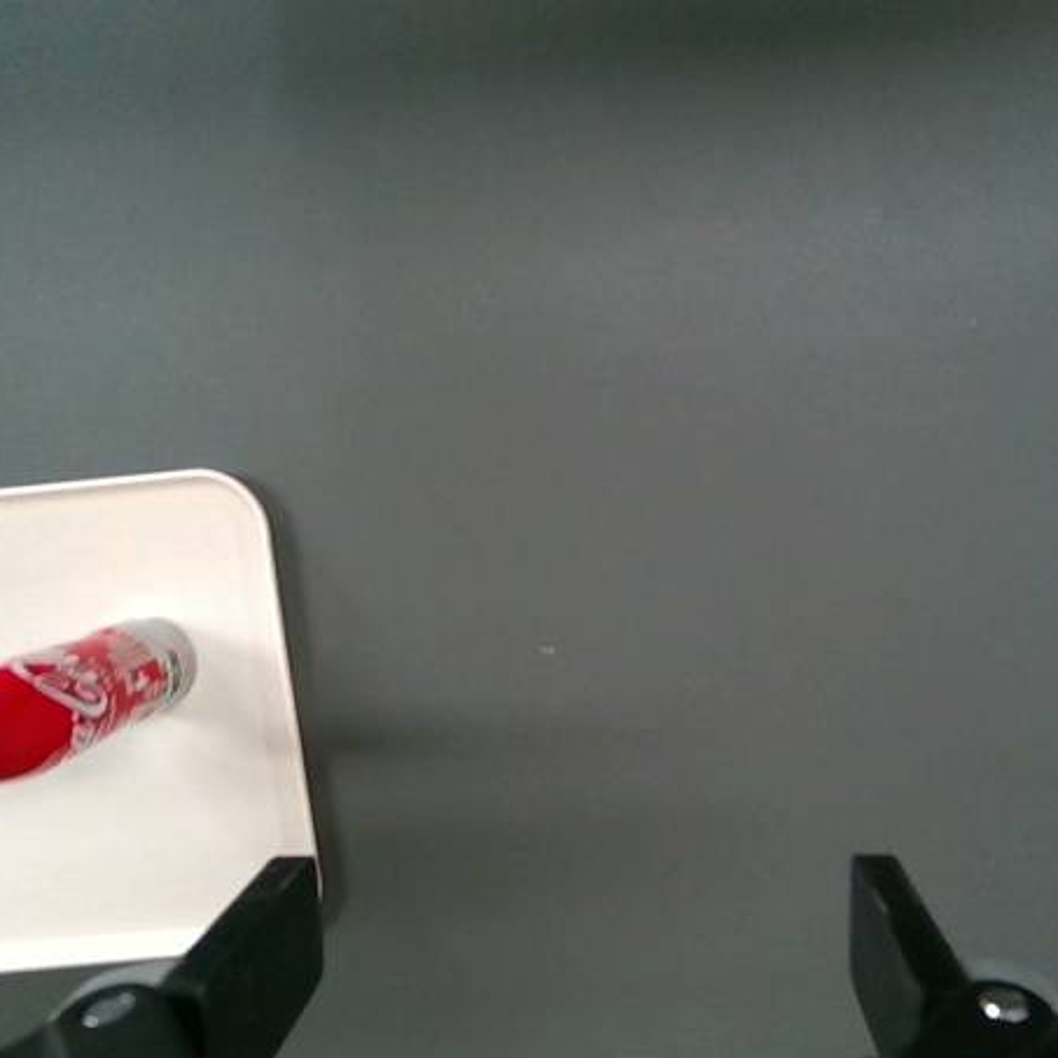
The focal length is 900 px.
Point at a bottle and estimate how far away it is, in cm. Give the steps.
Position in the image: (43, 706)
Endpoints: (9, 660), (44, 766)
Span in pixels = √((44 − 9)² + (766 − 660)²) = 112 px
Real span ≈ 4.8 cm
Depth = focal length × real span / span in pixels = 900 × 4.8 / 112 = 38.6 cm
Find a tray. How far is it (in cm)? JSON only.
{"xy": [99, 858], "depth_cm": 50.3}
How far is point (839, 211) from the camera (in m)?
0.46
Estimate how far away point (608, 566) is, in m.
0.48
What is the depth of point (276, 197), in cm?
46.3
